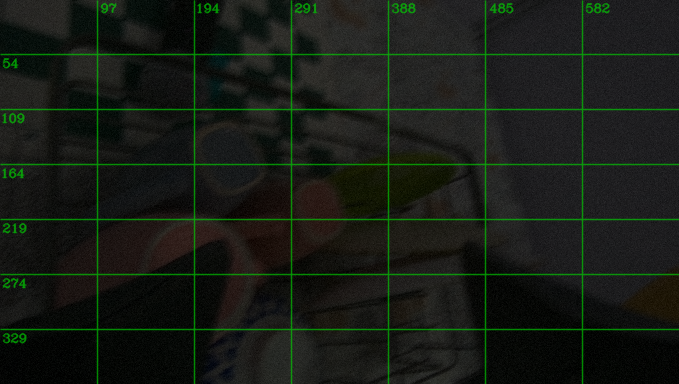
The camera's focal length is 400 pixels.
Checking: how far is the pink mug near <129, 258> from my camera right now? 16.9 centimetres
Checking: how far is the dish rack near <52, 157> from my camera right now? 20.2 centimetres
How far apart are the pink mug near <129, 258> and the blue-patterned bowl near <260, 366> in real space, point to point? 11.5 centimetres
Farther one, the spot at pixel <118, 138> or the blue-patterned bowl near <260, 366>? the spot at pixel <118, 138>
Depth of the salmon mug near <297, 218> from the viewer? 25.2 centimetres
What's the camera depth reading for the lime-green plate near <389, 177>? 33.4 centimetres
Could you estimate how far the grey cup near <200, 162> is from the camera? 21.4 centimetres
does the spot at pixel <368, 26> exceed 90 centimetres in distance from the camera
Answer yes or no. no
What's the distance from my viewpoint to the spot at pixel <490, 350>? 11.5 centimetres
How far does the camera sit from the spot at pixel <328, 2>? 54.5 centimetres
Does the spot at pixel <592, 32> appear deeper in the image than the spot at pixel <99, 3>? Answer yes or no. yes
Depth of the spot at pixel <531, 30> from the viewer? 88.9 centimetres
